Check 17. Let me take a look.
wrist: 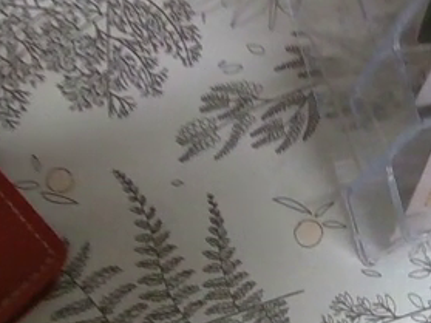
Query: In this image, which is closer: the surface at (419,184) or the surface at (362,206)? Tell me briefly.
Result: That's the surface at (419,184).
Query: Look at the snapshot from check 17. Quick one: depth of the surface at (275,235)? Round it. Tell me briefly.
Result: The depth is 0.18 m.
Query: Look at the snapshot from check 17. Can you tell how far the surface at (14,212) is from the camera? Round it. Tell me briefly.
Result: Close to 0.16 m.
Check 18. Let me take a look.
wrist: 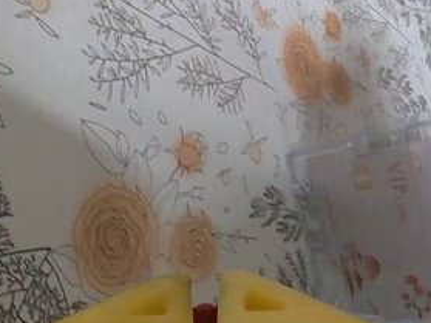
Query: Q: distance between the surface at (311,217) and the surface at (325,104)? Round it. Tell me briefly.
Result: 0.07 m
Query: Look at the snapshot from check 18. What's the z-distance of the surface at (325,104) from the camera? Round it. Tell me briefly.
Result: 0.36 m from the camera.
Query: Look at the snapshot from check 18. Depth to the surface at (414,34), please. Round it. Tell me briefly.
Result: I'd estimate 0.50 m.
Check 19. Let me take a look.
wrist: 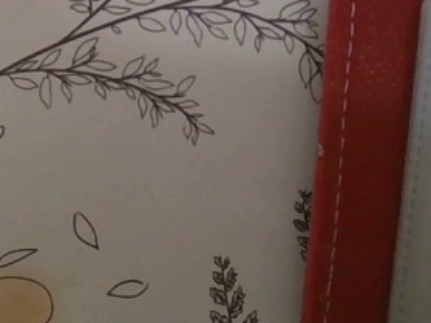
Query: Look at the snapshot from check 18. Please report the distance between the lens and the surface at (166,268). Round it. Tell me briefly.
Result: The surface at (166,268) sits about 0.24 m away.
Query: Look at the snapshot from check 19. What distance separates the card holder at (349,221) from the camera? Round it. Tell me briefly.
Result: 0.10 m from the camera.
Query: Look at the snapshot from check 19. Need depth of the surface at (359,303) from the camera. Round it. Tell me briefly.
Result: I'd estimate 0.10 m.
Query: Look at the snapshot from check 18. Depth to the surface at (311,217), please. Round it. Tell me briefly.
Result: 0.32 m, roughly.
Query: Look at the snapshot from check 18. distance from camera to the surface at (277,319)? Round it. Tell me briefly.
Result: Roughly 0.08 m.
